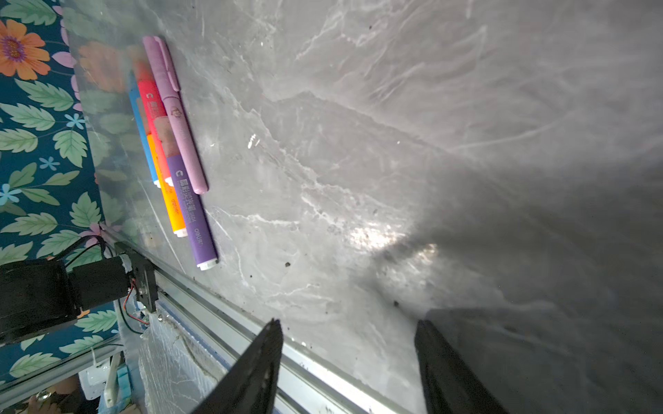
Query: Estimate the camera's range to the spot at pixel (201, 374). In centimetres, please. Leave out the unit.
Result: 26.0
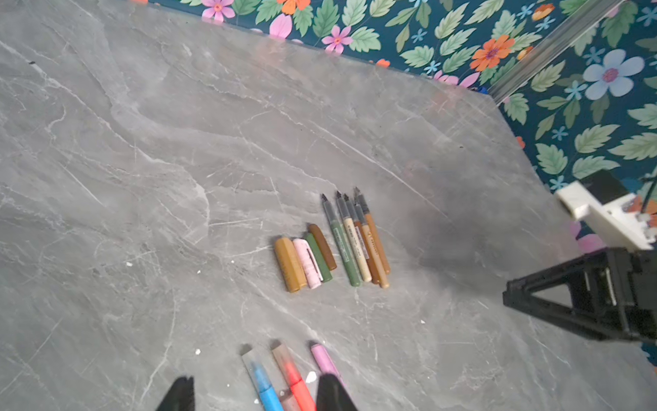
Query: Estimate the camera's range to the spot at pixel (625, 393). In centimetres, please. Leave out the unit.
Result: 60.8
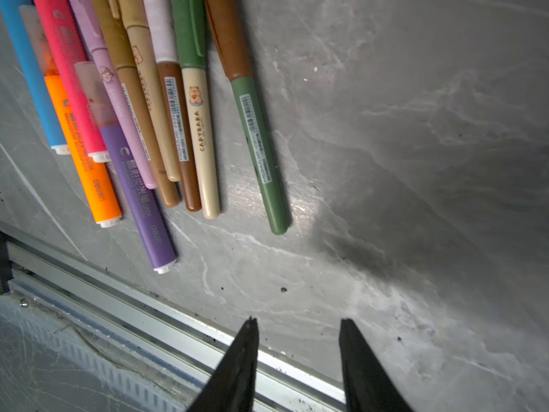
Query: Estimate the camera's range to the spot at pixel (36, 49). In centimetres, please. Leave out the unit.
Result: 15.8
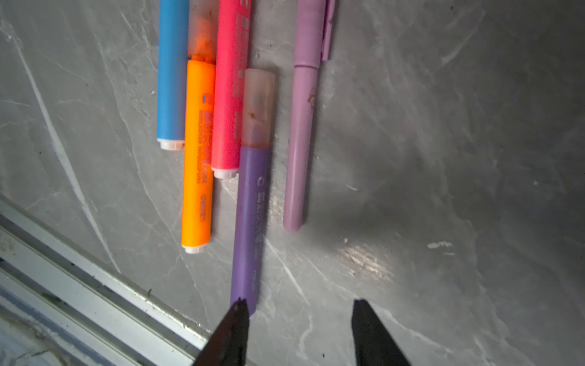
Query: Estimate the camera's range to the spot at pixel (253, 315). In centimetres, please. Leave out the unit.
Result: 16.3
